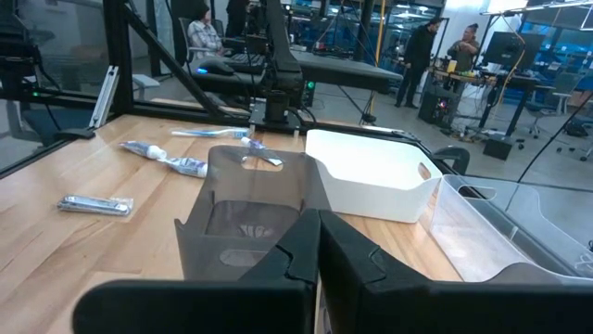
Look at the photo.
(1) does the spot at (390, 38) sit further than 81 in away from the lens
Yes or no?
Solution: yes
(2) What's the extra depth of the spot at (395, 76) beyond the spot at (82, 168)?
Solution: The spot at (395, 76) is farther from the camera than the spot at (82, 168) by 24.3 in.
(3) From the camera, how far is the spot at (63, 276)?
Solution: The spot at (63, 276) is at a depth of 10.9 in.
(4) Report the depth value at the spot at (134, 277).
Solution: Judging by eye, the spot at (134, 277) is 11.3 in from the camera.
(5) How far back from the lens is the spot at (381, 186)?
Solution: The camera depth at the spot at (381, 186) is 16.4 in.
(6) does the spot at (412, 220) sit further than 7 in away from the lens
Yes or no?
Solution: yes
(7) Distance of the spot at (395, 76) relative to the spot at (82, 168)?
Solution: Measured in 3D, the distance from the spot at (82, 168) to the spot at (395, 76) is 38.7 in.
